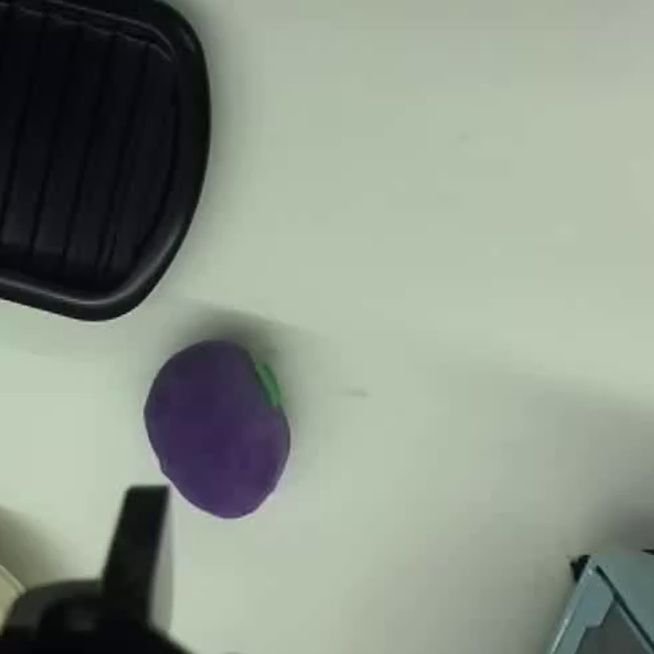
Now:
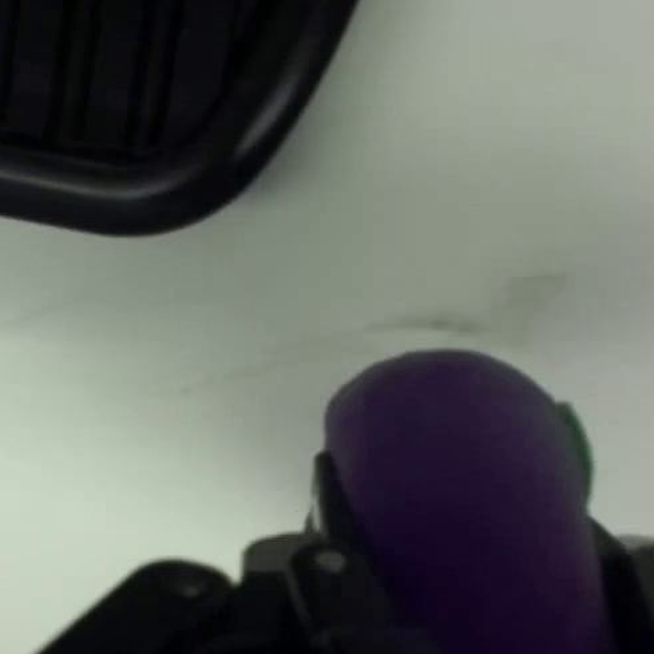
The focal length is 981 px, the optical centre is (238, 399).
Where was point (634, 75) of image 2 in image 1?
[303, 268]
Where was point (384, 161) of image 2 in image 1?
[198, 294]
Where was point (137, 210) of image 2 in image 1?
[89, 310]
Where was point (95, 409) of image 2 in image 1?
[66, 393]
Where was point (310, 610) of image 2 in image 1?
on the gripper
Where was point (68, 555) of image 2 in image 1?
[49, 459]
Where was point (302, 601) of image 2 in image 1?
on the gripper
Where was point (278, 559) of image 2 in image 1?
on the gripper
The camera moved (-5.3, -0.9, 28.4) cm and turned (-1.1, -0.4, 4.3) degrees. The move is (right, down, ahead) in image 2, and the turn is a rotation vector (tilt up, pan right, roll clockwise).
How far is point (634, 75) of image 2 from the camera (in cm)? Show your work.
In image 1: (303, 268)
Lens distortion: small
Corrected for the turn = (303, 268) rotated by (1.1, 0.4, -4.3) degrees = (299, 244)
Shift in x = 299 - 634 = -335 px
Pixels from centre = 299 - 238 = 61 px
Depth = (focal length × move right - pixels from centre × move ahead) / shift = (981 × (-5.3) - 61 × 28.4) / (-335) = (-5199.3 - 1732.4) / (-335) = -6931.7 / (-335) = 20.7 cm
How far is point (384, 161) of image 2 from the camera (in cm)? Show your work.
In image 1: (198, 294)
Lens distortion: small
Corrected for the turn = (198, 294) rotated by (1.1, 0.4, -4.3) degrees = (196, 278)
Shift in x = 196 - 384 = -188 px
Pixels from centre = 196 - 238 = -42 px
Depth = (focal length × move right - pixels from centre × move ahead) / shift = (981 × (-5.3) - (-42) × 28.4) / (-188) = (-5199.3 - (-1192.8)) / (-188) = -4006.5 / (-188) = 21.3 cm
